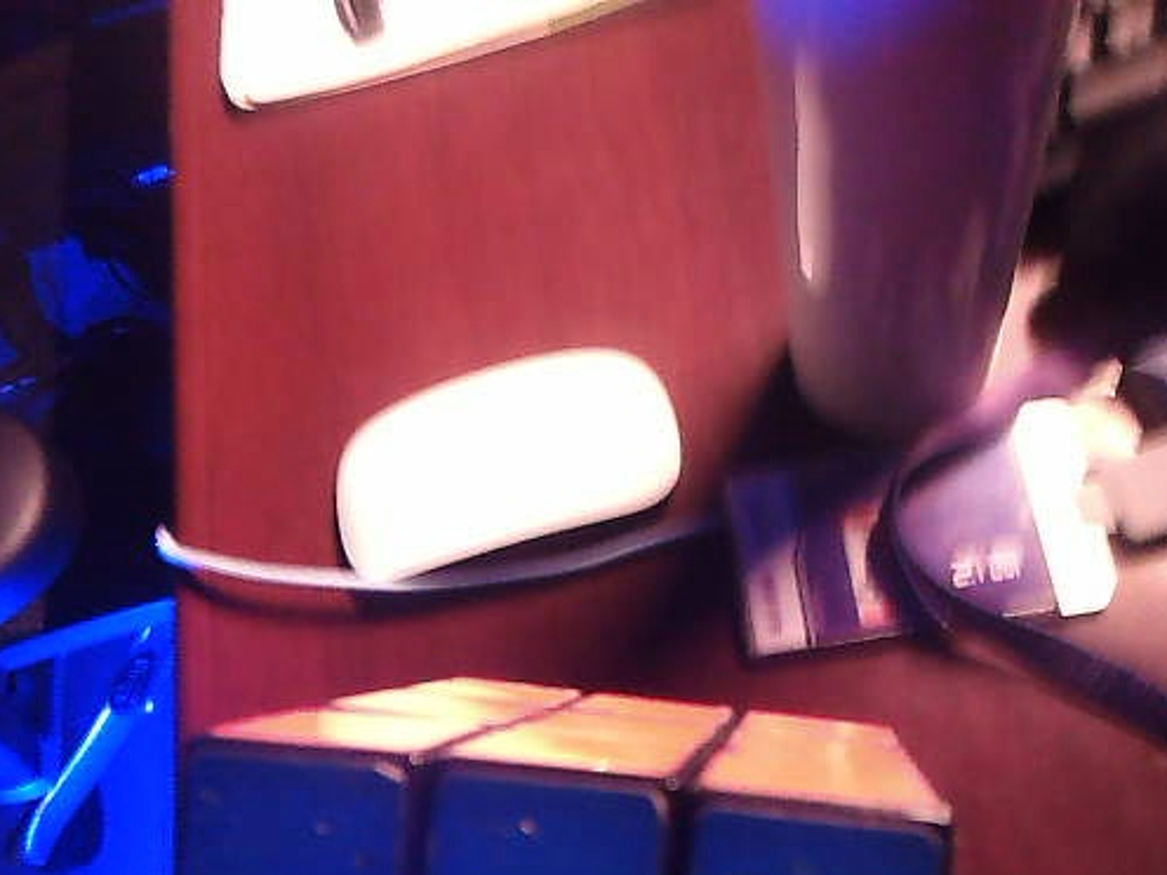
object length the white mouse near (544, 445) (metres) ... 0.114
